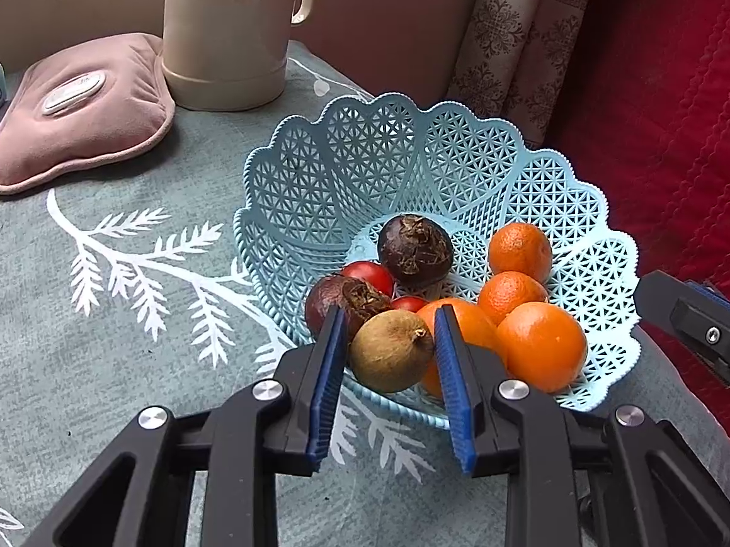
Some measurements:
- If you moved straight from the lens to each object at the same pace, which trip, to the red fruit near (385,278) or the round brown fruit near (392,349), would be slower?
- the red fruit
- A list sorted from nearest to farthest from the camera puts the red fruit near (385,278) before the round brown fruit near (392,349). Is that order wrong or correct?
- wrong
